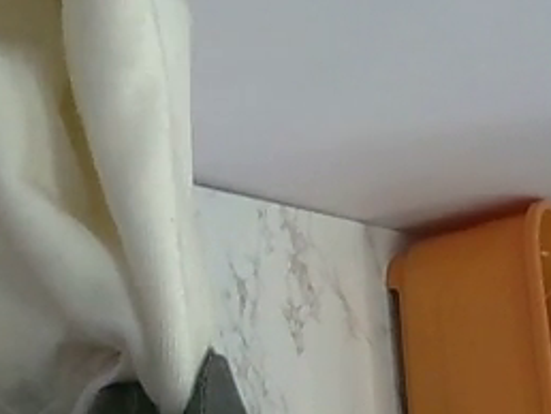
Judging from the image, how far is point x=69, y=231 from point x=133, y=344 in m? 0.020 m
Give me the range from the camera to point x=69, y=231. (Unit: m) 0.125 m
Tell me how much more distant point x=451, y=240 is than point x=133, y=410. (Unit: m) 0.800 m
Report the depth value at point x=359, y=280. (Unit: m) 0.882 m
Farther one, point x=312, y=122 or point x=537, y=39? point x=312, y=122
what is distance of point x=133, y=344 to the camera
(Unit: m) 0.122 m
